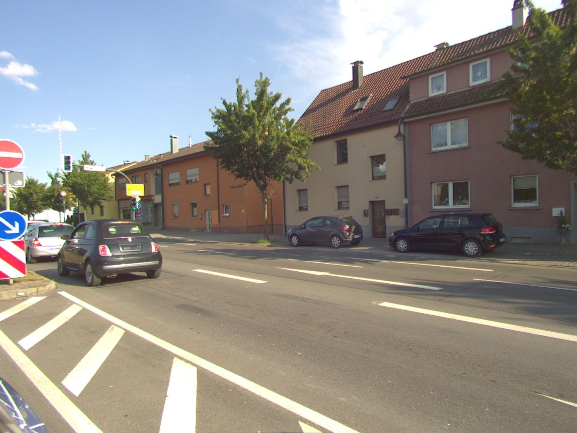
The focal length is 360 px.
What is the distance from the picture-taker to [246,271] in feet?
33.5

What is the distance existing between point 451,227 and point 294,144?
8.68 meters

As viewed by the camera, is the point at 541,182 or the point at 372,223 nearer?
the point at 541,182

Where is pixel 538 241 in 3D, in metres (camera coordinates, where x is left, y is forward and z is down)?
(-9.90, 14.10, 0.95)

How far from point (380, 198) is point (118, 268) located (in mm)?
14293

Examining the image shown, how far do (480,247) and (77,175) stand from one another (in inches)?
1633

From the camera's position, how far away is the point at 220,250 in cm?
1711

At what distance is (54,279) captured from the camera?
363 inches

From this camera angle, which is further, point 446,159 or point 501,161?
point 446,159

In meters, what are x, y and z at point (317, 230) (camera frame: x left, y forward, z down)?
(-1.34, 16.83, 0.65)

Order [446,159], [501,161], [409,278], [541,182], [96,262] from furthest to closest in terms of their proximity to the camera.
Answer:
1. [446,159]
2. [501,161]
3. [541,182]
4. [409,278]
5. [96,262]

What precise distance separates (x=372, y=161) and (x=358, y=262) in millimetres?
9503

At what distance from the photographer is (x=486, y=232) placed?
39.1ft

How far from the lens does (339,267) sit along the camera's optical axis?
10743 mm

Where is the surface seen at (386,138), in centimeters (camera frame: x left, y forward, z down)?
(-516, 1882, -398)

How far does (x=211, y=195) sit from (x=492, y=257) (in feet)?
79.4

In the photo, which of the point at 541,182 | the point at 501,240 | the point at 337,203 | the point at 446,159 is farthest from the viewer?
the point at 337,203

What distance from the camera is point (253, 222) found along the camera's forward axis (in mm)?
28997

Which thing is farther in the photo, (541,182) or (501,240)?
(541,182)

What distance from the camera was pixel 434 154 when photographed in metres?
17.1

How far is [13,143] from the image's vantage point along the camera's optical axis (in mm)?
7598

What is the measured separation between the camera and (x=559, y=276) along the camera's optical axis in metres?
8.54

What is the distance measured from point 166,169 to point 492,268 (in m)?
33.4
